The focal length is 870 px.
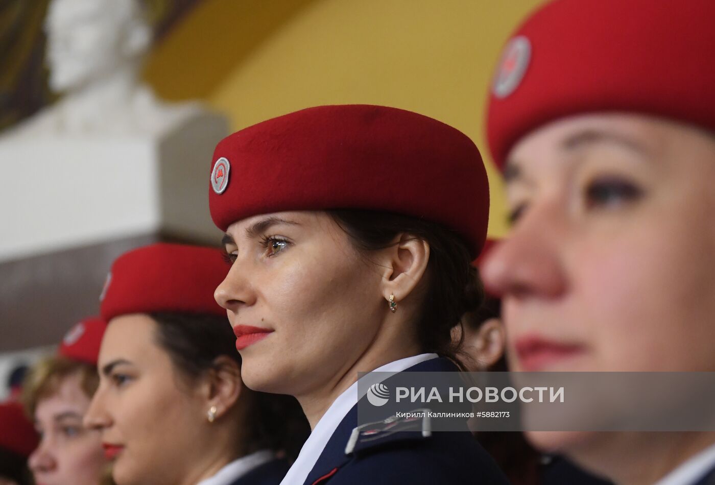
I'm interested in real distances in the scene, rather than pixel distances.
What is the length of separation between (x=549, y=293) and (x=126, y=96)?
3.87 m

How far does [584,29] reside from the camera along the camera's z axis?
2.37 ft

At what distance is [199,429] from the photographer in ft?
6.23

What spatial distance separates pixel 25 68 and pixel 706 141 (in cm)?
558

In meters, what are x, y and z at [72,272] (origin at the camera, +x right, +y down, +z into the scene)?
(-1.24, 0.13, 3.80)

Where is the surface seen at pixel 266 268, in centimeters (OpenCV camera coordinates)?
(-14, 4, 135)

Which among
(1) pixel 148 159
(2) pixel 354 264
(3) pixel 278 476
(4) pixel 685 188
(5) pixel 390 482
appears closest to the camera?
(4) pixel 685 188

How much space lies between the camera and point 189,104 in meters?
4.27

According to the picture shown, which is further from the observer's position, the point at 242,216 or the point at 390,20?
the point at 390,20

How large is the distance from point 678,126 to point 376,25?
403 cm

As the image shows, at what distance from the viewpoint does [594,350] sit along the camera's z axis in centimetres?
67

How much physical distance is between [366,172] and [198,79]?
4.40 meters

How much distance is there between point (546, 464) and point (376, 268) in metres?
0.75

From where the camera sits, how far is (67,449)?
2529mm

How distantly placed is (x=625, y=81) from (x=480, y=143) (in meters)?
2.86

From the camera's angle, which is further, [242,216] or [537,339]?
[242,216]

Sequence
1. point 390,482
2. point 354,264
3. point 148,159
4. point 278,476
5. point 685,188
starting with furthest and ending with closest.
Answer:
point 148,159, point 278,476, point 354,264, point 390,482, point 685,188

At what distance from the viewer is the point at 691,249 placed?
0.64 m

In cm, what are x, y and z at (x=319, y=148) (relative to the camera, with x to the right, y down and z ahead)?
(-6, -14, 134)

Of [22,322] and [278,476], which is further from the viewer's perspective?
[22,322]

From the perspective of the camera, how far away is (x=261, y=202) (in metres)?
1.36

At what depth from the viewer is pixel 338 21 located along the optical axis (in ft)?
15.9

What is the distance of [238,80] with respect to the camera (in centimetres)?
536
